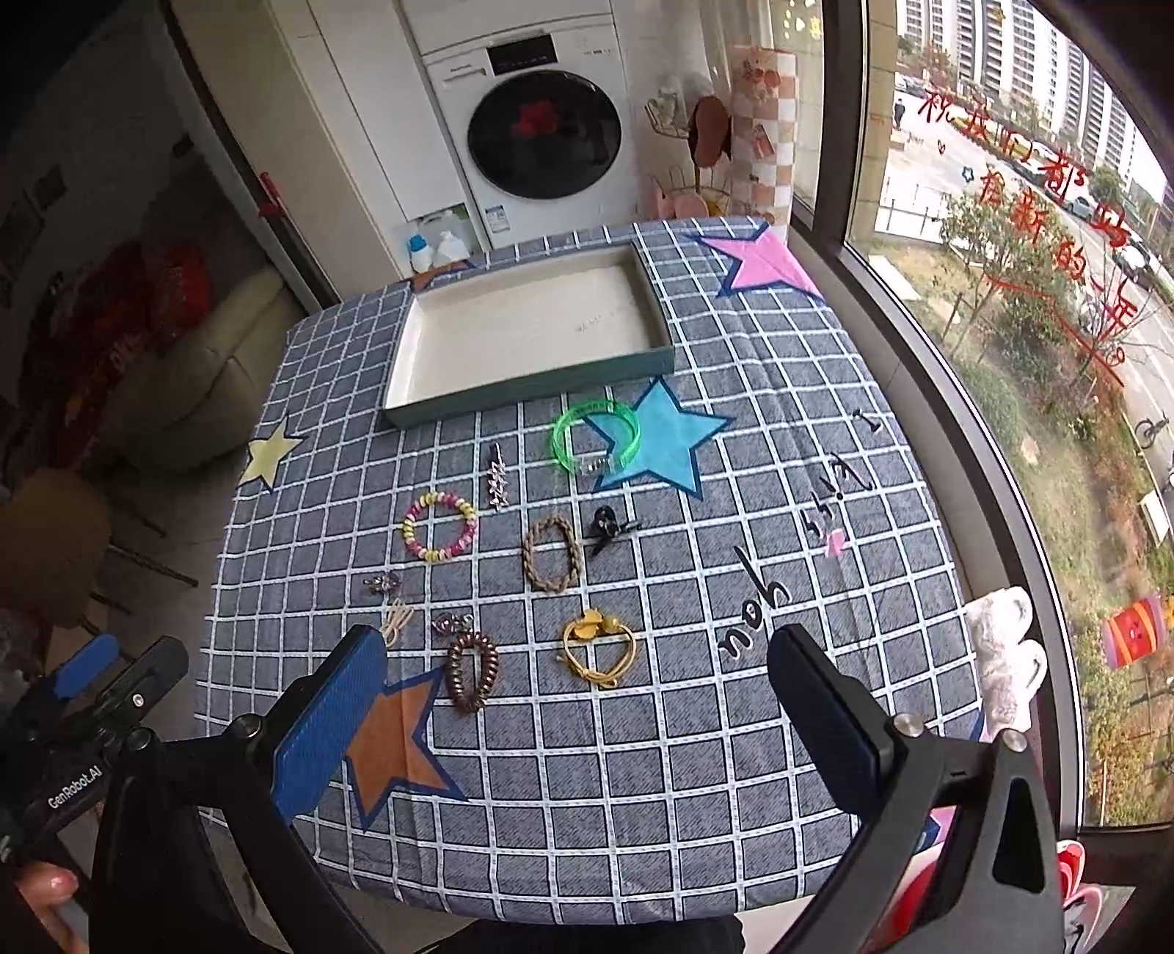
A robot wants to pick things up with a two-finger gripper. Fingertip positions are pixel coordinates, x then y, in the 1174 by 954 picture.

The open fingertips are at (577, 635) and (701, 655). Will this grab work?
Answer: No

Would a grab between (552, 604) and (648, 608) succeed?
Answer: No

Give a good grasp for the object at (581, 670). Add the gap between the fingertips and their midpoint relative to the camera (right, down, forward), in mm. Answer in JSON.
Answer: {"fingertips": [[548, 646], [647, 648]], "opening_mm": 71, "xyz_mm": [16, 104, 307]}

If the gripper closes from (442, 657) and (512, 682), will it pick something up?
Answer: Yes

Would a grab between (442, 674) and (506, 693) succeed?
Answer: Yes

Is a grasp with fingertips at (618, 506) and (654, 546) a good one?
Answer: No

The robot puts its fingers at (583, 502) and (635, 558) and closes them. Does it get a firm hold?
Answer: Yes

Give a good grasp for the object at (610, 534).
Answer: [[591, 510], [626, 550]]

